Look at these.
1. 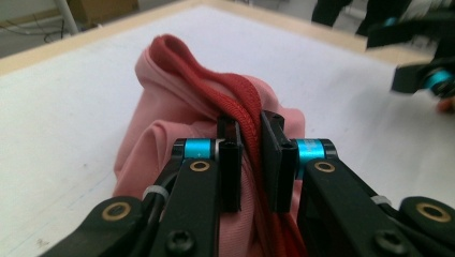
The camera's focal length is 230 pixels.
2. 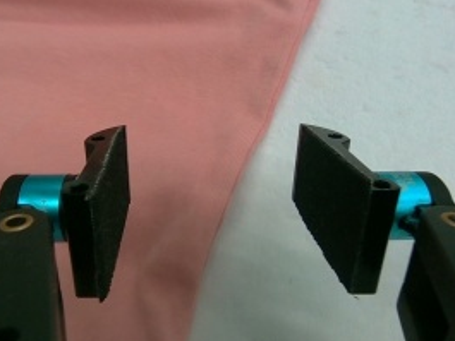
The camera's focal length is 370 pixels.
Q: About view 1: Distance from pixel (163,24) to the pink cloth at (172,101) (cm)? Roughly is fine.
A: Around 30 cm
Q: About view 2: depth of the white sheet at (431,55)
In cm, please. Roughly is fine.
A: Around 17 cm
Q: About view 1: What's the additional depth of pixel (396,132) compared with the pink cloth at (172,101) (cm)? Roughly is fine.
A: Around 10 cm
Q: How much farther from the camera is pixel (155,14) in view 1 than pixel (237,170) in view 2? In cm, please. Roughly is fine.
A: 27 cm
